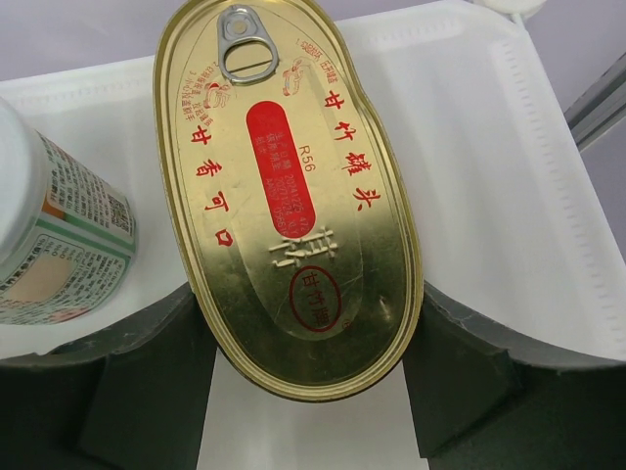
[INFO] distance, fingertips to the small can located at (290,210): 0.04 meters
